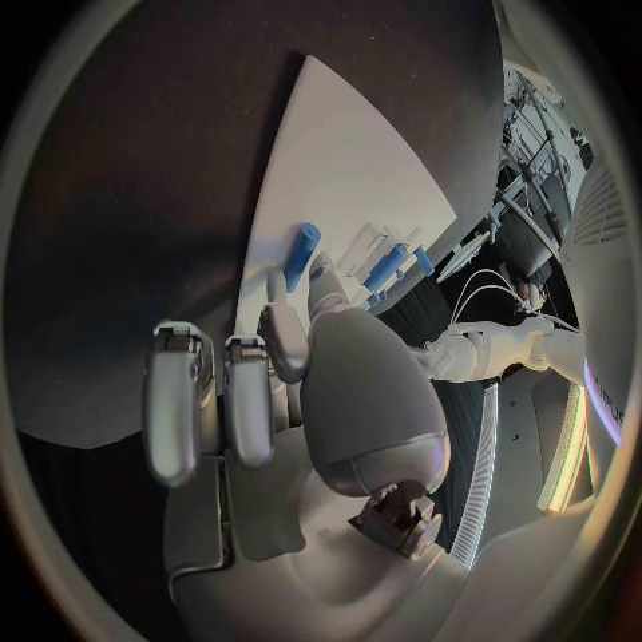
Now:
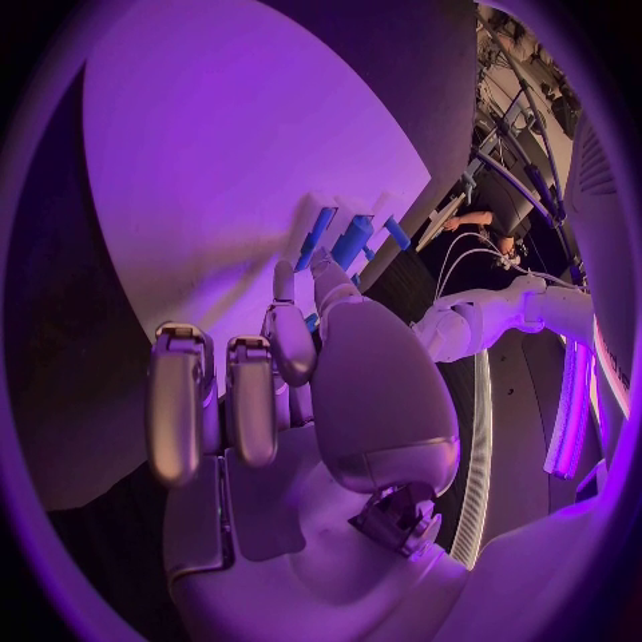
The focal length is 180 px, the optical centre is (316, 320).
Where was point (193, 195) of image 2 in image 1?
[313, 206]
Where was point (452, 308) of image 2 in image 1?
[464, 334]
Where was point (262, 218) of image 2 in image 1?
[341, 231]
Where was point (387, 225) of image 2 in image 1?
[416, 252]
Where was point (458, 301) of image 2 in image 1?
[470, 329]
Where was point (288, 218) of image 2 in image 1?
[354, 235]
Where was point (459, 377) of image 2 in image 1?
[466, 414]
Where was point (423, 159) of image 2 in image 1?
[451, 203]
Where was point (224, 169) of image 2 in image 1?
[333, 196]
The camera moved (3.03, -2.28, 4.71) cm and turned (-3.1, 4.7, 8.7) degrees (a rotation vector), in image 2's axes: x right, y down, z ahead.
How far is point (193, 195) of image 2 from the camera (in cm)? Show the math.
Same point in image 1: (313, 206)
Lens distortion: too large to triangulate
Estimated depth ≈ 5.7 cm
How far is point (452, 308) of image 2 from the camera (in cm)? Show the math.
Same point in image 1: (464, 334)
Lens distortion: too large to triangulate
Estimated depth ≈ 29.6 cm
